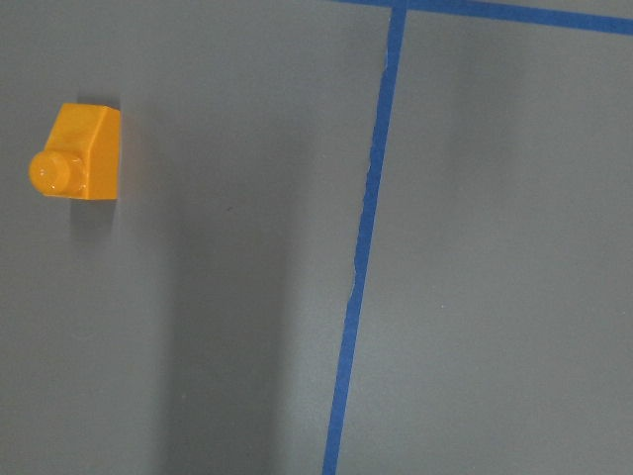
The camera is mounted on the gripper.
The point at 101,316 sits 13.3 in from the camera.
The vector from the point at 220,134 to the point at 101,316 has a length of 6.3 in.
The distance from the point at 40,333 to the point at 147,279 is 3.7 in.
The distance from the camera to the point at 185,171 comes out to 12.7 in.
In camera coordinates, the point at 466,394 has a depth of 12.8 in.
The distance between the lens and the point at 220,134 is 12.6 in.
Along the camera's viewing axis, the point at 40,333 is 13.5 in out.
